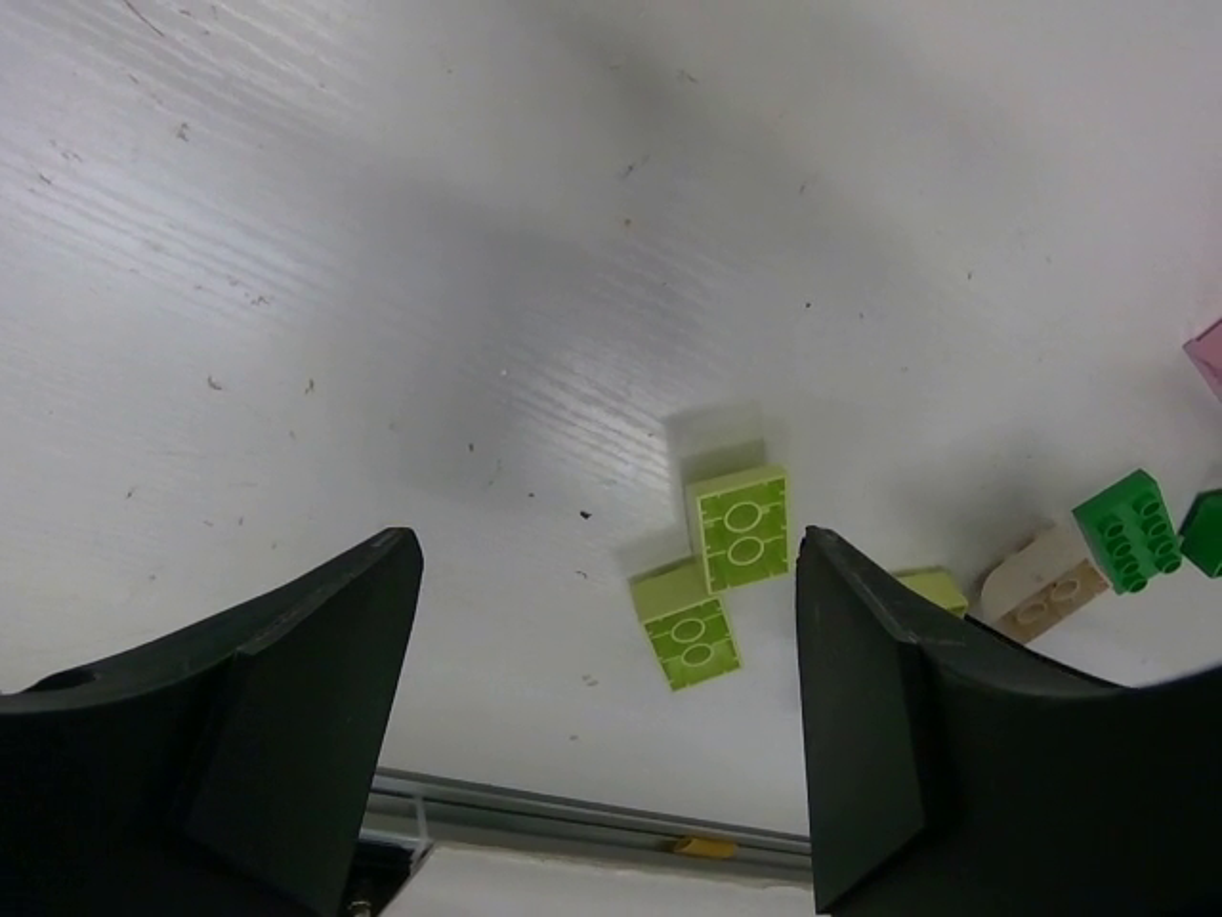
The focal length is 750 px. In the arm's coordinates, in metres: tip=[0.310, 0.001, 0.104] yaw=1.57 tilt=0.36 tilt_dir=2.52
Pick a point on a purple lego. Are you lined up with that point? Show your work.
Purple lego: at (1203, 348)
Going straight down, the gripper lands at: (527, 350)
Offset right in the picture ≈ 0.242 m
Offset up in the picture ≈ -0.017 m
Picture right, in the arm's axes = (cos(yaw), sin(yaw)) = (cos(1.57), sin(1.57)) = (0.001, 1.000)
Picture up, in the arm's axes = (-sin(yaw), cos(yaw)) = (-1.000, 0.001)
Move = offset right × picture right + offset up × picture up = 0.242 × (0.001, 1.000) + (-0.017) × (-1.000, 0.001) = (0.017, 0.242) m
Goal = tip + move = (0.310, 0.001) + (0.017, 0.242) = (0.327, 0.243) m
Distance to move = √(0.017² + 0.242²) = 0.243 m
Lined up (within 0.02 m)? 0.243 ≥ 0.02, so no
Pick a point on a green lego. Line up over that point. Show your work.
Green lego: at (736, 511)
Going straight down, the gripper lands at: (527, 350)
Offset right in the picture ≈ 0.064 m
Offset up in the picture ≈ -0.055 m
Picture right, in the arm's axes = (cos(yaw), sin(yaw)) = (cos(1.57), sin(1.57)) = (0.001, 1.000)
Picture up, in the arm's axes = (-sin(yaw), cos(yaw)) = (-1.000, 0.001)
Move = offset right × picture right + offset up × picture up = 0.064 × (0.001, 1.000) + (-0.055) × (-1.000, 0.001) = (0.055, 0.064) m
Goal = tip + move = (0.310, 0.001) + (0.055, 0.064) = (0.365, 0.065) m
Distance to move = √(0.055² + 0.064²) = 0.084 m
Lined up already (within 0.02 m)? 0.084 ≥ 0.02, so no
